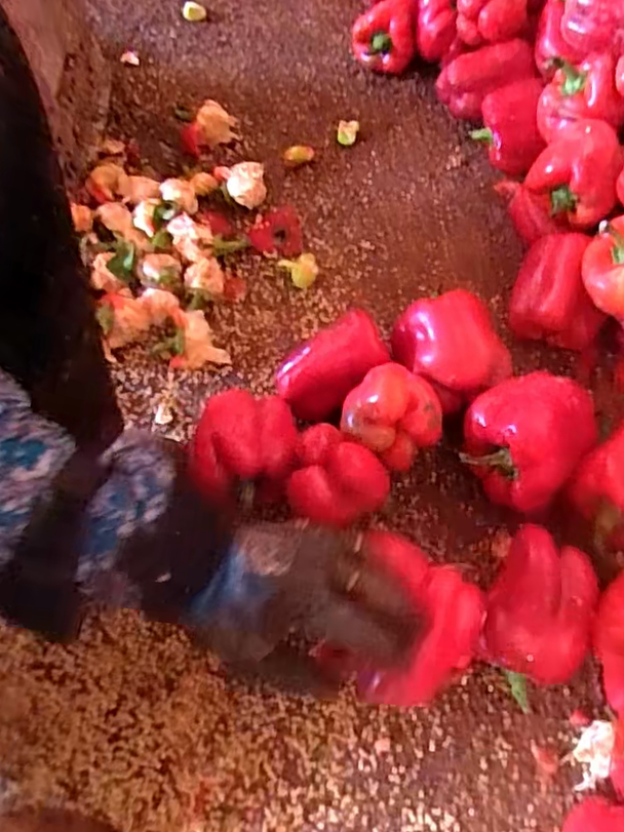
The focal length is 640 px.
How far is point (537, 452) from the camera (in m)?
0.510
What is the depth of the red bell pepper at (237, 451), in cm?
56.0
